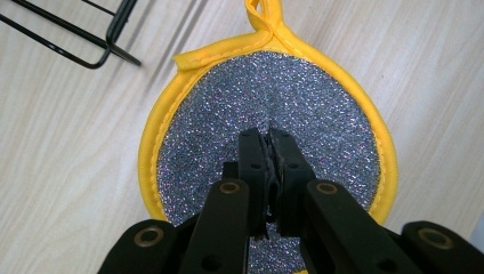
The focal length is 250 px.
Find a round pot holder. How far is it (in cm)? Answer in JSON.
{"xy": [256, 81], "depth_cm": 11.6}
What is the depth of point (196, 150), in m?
0.12
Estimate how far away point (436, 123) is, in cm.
16.5
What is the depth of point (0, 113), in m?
0.19
